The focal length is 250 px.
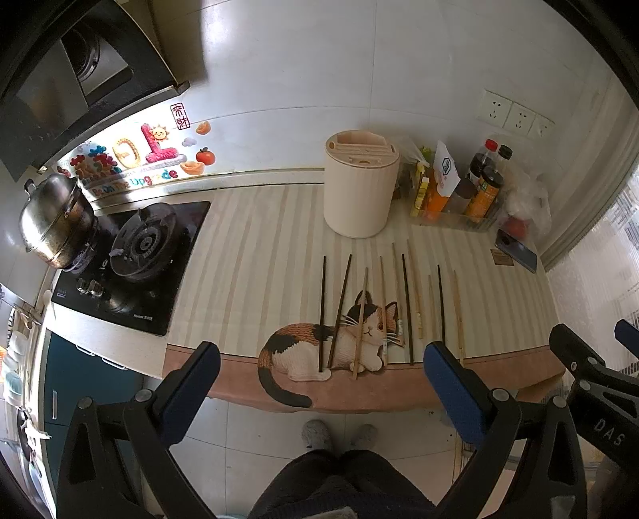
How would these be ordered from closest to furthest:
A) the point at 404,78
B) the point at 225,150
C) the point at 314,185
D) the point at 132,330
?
the point at 404,78 → the point at 132,330 → the point at 225,150 → the point at 314,185

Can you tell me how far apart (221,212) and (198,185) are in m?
0.137

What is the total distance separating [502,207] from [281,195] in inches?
21.97

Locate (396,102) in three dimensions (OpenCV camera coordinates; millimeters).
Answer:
(152, -349, 409)

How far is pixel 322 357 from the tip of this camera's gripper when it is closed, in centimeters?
29.5

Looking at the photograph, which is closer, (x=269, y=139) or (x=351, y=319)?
(x=351, y=319)

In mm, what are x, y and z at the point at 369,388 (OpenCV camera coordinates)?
(77, 201, 377)

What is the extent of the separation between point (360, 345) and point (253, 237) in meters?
0.326

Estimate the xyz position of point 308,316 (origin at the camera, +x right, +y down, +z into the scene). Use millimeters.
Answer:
(-27, 85, 444)

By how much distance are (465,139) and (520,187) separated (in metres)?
0.177

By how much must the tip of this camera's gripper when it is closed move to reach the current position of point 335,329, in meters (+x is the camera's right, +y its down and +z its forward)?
(0.021, 0.070, 0.296)

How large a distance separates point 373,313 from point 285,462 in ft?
2.989

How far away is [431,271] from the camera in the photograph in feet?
1.585

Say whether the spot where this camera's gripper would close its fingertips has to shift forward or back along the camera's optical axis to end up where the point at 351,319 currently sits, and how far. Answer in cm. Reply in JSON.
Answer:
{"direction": "forward", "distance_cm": 30.7}

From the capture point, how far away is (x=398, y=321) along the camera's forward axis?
43.3cm

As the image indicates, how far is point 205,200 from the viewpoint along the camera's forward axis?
603 mm

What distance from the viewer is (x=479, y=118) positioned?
0.396m

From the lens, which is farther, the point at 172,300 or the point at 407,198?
the point at 407,198

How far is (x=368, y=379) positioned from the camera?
0.385m

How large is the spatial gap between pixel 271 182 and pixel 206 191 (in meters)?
0.199

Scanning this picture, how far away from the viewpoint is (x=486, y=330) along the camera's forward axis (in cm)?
41.3

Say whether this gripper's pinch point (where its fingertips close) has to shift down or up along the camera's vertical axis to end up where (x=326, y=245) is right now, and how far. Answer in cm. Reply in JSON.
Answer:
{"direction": "up", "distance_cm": 8.7}

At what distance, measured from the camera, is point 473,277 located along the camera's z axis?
473mm

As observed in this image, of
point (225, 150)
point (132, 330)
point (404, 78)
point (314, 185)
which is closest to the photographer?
point (404, 78)

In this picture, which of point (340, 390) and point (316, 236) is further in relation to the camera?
point (316, 236)

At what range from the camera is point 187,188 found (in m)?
0.611

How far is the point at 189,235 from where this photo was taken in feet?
1.760
